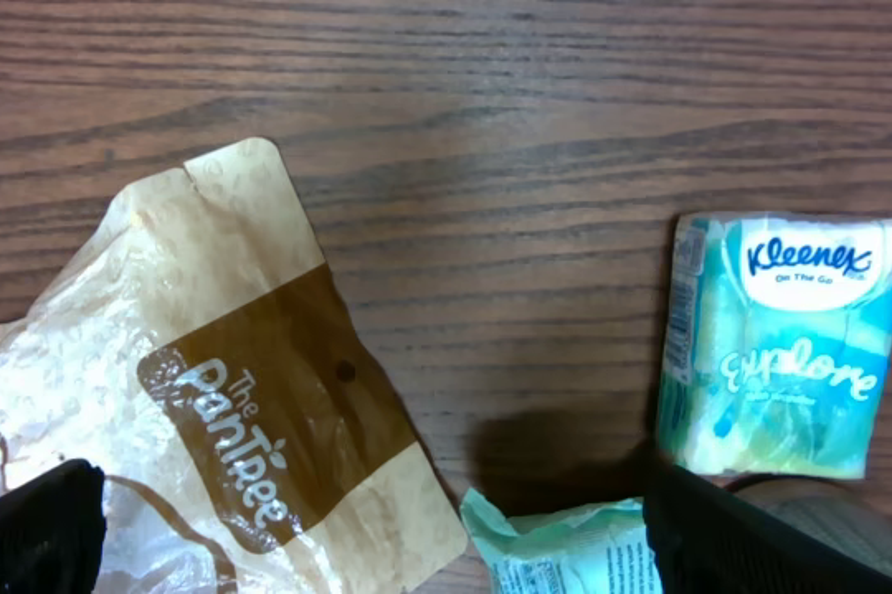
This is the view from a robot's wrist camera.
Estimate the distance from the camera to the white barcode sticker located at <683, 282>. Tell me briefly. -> About 0.156 metres.
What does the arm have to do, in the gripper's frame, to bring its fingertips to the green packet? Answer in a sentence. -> Go 0.053 metres right, 0.062 metres down and 0.039 metres forward.
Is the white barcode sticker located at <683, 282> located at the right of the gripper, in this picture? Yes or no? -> Yes.
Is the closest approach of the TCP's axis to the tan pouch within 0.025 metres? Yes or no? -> No.
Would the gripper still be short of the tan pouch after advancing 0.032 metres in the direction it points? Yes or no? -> Yes.
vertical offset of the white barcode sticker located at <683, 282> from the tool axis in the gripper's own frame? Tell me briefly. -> Estimate: 0.009 metres up.
